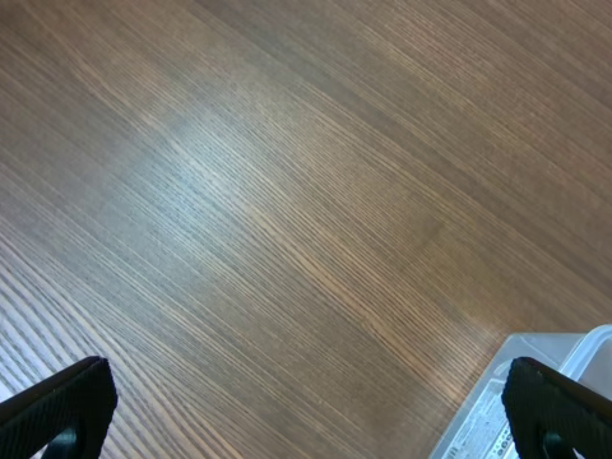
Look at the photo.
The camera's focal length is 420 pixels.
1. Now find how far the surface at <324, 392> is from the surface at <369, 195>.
14.9 cm
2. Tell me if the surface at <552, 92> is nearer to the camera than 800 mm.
Yep
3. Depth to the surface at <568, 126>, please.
34.3 cm
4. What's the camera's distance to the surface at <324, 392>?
29.4 cm
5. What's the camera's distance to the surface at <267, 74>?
33.4 cm
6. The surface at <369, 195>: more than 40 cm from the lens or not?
Nope
